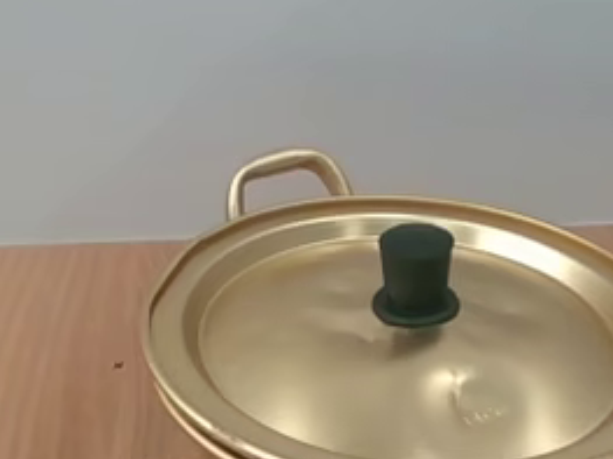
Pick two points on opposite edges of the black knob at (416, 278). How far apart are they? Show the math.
Actual size ~ 3.4 cm
Opposite edges: (416, 222), (416, 329)
Apparent size = 329 - 222 = 107 px
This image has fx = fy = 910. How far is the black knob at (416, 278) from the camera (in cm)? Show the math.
Depth = focal length * actual size / apparent size = 910 * 3.4 / 107 = 28.9 cm
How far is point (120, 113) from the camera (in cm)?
46.2
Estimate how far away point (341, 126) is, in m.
0.47
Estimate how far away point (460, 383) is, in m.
0.26
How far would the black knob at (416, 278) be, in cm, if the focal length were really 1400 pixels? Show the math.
Depth = focal length * actual size / apparent size = 1400 * 3.4 / 107 = 44.5 cm
